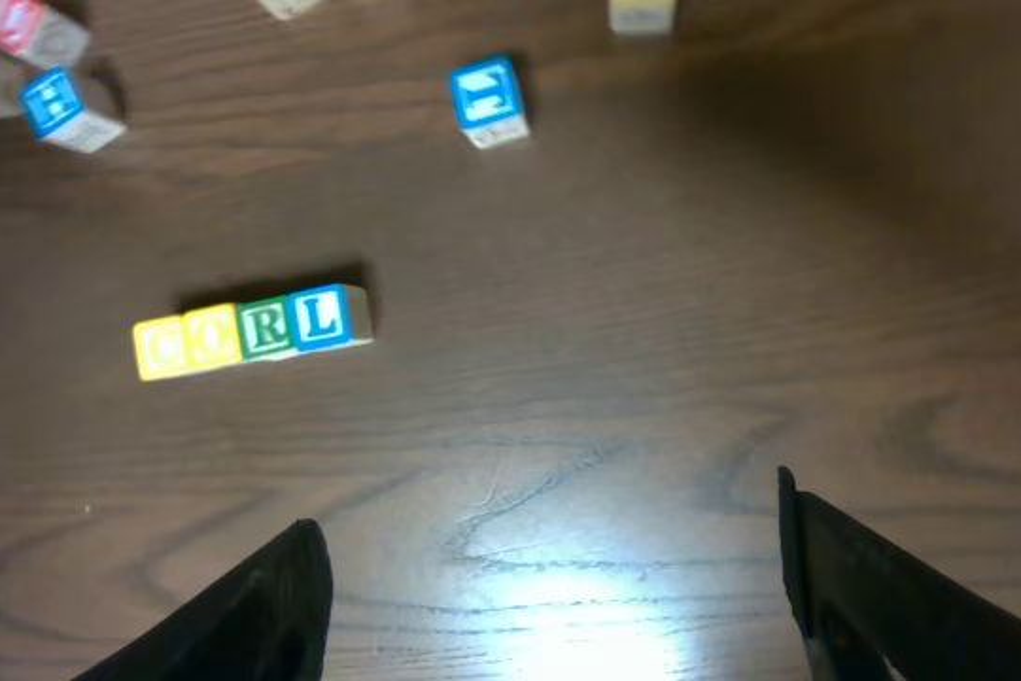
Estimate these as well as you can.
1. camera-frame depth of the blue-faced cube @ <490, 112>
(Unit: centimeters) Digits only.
29.3
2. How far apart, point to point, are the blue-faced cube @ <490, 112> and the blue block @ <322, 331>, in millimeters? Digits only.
135
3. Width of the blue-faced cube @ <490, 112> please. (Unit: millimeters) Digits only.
31
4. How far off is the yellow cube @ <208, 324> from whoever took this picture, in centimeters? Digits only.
31.3
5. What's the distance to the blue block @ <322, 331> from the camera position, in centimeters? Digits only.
30.5
